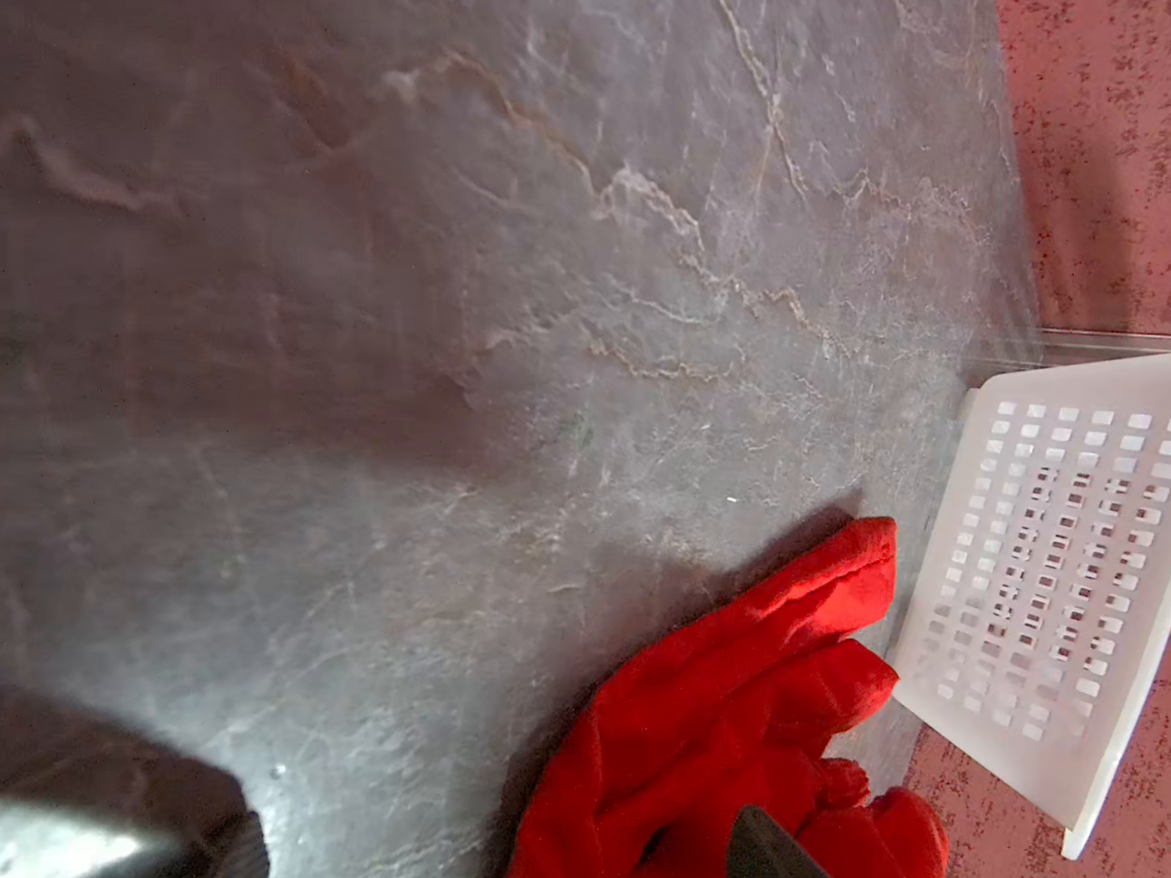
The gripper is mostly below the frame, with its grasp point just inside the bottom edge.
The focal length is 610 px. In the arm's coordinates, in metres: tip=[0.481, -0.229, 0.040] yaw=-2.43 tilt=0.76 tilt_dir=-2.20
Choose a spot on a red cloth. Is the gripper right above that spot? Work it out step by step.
Red cloth: at (711, 724)
Going straight down, the gripper lands at: (387, 753)
Error right in the image ≈ 0.097 m
Error up in the image ≈ -0.035 m (as if seen from straight overhead; perspective puts the point's pixel above the landing spot)
Image right, in the arm's axes = (cos(yaw), sin(yaw)) = (cos(-2.43), sin(-2.43)) = (-0.757, -0.653)
Image up, in the arm's axes = (-sin(yaw), cos(yaw)) = (0.653, -0.757)
Move = error right * image right + error up * image up = 0.097 * (-0.757, -0.653) + (-0.035) * (0.653, -0.757) = (-0.096, -0.037) m
Target = tip + move = (0.481, -0.229) + (-0.096, -0.037) = (0.385, -0.266) m
Distance to move = sqrt((-0.096)^2 + (-0.037)^2) = 0.103 m
Lined up (within 0.02 m)? 0.103 >= 0.02, so no
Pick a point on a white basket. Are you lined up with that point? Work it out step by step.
White basket: at (1097, 448)
Going straight down, the gripper lands at: (387, 753)
Error right in the image ≈ 0.381 m
Error up in the image ≈ 0.004 m
Image right, in the arm's axes = (cos(yaw), sin(yaw)) = (cos(-2.43), sin(-2.43)) = (-0.757, -0.653)
Image up, in the arm's axes = (-sin(yaw), cos(yaw)) = (0.653, -0.757)
Move = error right * image right + error up * image up = 0.381 * (-0.757, -0.653) + 0.004 * (0.653, -0.757) = (-0.286, -0.252) m
Target = tip + move = (0.481, -0.229) + (-0.286, -0.252) = (0.195, -0.481) m
Distance to move = sqrt((-0.286)^2 + (-0.252)^2) = 0.381 m
Lined up (within 0.02 m)? 0.381 >= 0.02, so no
